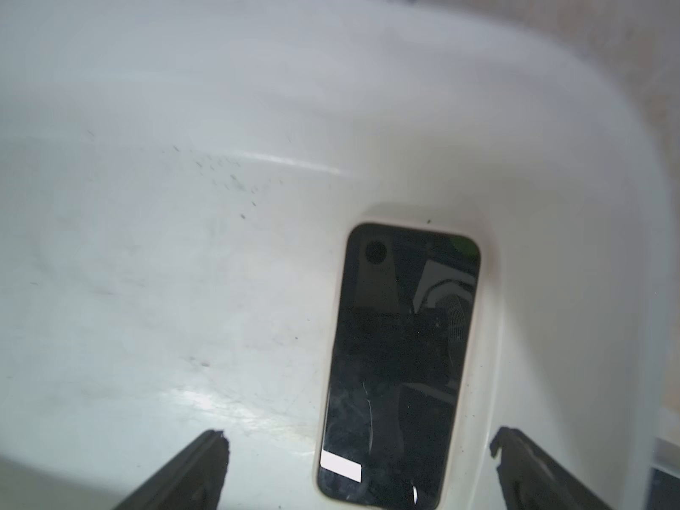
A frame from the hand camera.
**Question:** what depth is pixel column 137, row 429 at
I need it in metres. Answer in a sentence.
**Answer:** In camera coordinates, pixel column 137, row 429 has a depth of 0.183 m.

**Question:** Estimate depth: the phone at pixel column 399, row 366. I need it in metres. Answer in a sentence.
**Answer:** The picture puts the phone at pixel column 399, row 366 at a depth of 0.158 m.

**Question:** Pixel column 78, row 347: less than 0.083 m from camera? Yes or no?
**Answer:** no

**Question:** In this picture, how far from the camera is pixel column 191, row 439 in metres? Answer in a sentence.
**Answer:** In camera coordinates, pixel column 191, row 439 has a depth of 0.179 m.

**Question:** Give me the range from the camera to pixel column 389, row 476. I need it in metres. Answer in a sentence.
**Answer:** Measured from the camera, pixel column 389, row 476 is 0.162 m away.

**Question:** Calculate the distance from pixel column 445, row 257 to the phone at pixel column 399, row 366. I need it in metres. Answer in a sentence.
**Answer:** The estimated distance from the phone at pixel column 399, row 366 to pixel column 445, row 257 is 0.063 m.

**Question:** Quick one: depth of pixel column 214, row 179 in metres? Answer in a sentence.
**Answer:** Relative to the camera, pixel column 214, row 179 sits at a depth of 0.165 m.

